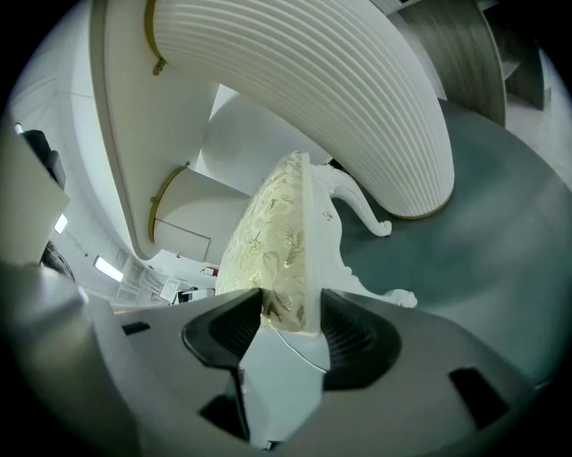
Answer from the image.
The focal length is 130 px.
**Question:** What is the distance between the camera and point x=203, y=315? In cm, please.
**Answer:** It's about 5.2 centimetres away.

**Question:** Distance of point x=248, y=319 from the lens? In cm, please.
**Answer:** It's about 7.9 centimetres away.

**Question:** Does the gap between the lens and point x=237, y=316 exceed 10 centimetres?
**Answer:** no

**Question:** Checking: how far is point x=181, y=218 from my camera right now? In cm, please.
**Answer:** Somewhere near 41.3 centimetres.

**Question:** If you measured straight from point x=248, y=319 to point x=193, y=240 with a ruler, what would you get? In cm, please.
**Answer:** It comes to 47.6 centimetres.

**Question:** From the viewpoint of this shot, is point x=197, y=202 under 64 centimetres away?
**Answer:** yes

